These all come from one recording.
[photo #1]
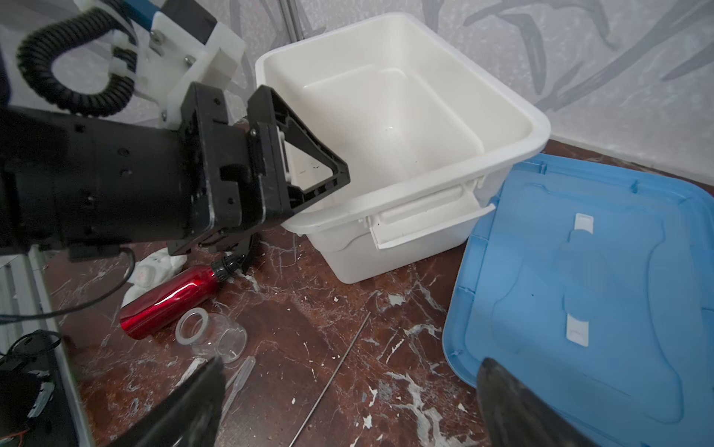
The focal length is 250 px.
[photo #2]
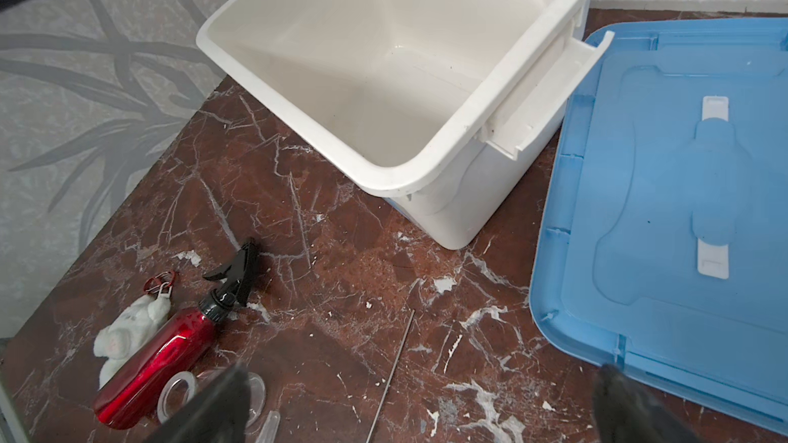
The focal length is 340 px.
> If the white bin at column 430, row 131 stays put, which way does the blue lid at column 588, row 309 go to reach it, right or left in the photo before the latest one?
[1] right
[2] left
[2] left
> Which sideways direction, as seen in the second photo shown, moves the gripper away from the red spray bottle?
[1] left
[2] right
[2] right
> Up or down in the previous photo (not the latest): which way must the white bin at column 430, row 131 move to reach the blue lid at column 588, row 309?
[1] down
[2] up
[1] down
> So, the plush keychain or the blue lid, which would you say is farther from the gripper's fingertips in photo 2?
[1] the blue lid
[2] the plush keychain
[2] the plush keychain
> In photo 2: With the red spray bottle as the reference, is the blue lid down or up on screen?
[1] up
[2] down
[1] up
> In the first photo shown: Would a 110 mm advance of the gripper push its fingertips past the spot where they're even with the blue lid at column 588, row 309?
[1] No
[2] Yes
[1] No
